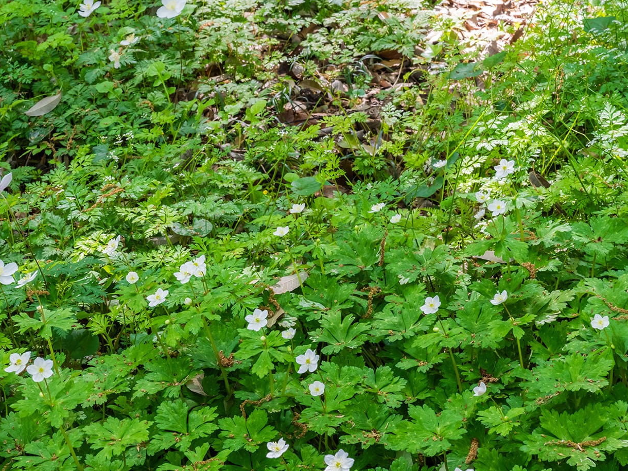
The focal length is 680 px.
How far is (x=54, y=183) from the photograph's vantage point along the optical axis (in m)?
2.92

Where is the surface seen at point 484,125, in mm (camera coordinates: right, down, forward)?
(712, -459, 2885)

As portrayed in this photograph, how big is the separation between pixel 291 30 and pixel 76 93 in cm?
119

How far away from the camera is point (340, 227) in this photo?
2.56 metres

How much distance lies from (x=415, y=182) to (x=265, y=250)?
0.66m

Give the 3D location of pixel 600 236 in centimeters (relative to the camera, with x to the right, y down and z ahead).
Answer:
(92, 0, 223)

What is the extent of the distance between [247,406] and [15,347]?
0.94m

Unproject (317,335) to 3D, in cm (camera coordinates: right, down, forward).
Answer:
(1, 31, 211)

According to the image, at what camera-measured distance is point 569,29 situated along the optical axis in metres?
3.66

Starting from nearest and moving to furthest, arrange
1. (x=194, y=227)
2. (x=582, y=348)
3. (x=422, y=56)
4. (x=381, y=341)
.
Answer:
1. (x=582, y=348)
2. (x=381, y=341)
3. (x=194, y=227)
4. (x=422, y=56)

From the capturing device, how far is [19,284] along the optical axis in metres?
2.00

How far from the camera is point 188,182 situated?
295cm

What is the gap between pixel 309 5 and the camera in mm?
4027

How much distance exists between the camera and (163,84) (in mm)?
3406

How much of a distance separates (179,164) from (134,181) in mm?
318

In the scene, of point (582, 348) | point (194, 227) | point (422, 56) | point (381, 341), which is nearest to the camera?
point (582, 348)

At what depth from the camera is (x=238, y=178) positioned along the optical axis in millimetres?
2901

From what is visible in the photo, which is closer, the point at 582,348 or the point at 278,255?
the point at 582,348

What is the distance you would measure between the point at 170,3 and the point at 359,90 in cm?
104

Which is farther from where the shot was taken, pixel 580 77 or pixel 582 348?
pixel 580 77

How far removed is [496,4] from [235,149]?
1.98 m

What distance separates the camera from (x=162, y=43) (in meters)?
3.86
